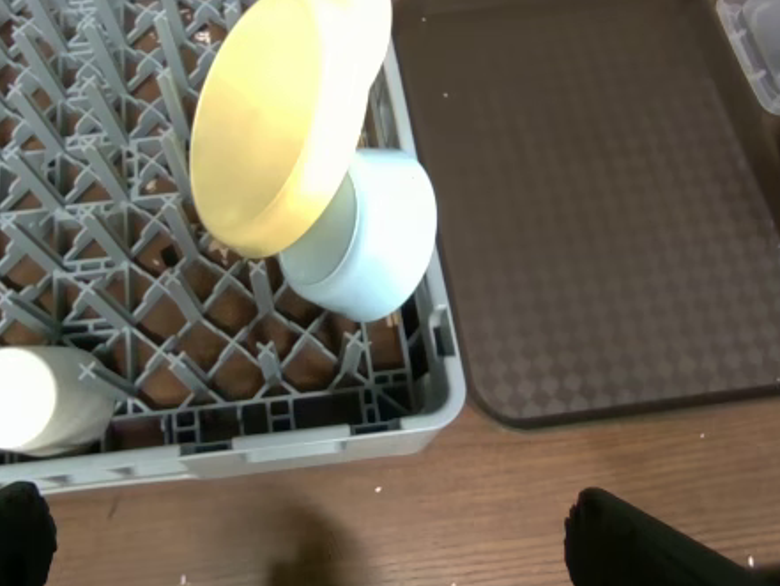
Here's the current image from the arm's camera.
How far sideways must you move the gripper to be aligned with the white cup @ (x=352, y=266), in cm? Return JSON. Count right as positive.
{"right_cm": 2.6}

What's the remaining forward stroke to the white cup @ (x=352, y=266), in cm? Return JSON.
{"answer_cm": 24.5}

